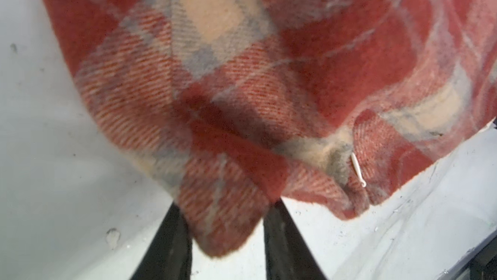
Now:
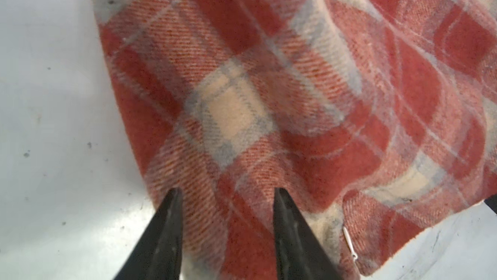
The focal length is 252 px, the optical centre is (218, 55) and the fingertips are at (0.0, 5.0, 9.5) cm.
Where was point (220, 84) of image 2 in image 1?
out of view
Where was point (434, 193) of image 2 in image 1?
[461, 120]
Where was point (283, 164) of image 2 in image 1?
[284, 78]
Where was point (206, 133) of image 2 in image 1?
[176, 32]
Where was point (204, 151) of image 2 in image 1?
[170, 55]
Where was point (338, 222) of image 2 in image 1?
[348, 147]
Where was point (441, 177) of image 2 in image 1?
[468, 97]
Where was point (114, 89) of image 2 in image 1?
out of view
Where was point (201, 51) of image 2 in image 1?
out of view
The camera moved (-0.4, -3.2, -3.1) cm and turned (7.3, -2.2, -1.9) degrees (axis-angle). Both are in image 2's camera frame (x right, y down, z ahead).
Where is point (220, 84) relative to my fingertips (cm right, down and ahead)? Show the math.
Match in image 1: out of view, so can't triangulate
Depth by eye ~ 12.9 cm
Right of the camera = (x - centre x) * depth / focal length = (220 - 218) * 12.9 / 252 = 0.1 cm
Down from the camera = (y - centre y) * depth / focal length = (84 - 55) * 12.9 / 252 = 1.5 cm
From the fingertips = (right, down, depth) - fingertips = (0.1, 1.5, 12.9) - (0.0, 5.0, 9.5) = (0.1, -3.5, 3.4) cm
Between the fingers? no
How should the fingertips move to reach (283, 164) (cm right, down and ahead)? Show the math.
Match in image 1: (284, 78)
Lens distortion: small, but non-square pixels can throw off triangulation
Depth by eye ~ 13.7 cm
Right of the camera ~ 3.5 cm
Down from the camera ~ 5.5 cm
From the fingertips = (right, down, depth) - fingertips = (3.5, 5.5, 13.7) - (0.0, 5.0, 9.5) = (3.5, 0.5, 4.2) cm
Between the fingers? no
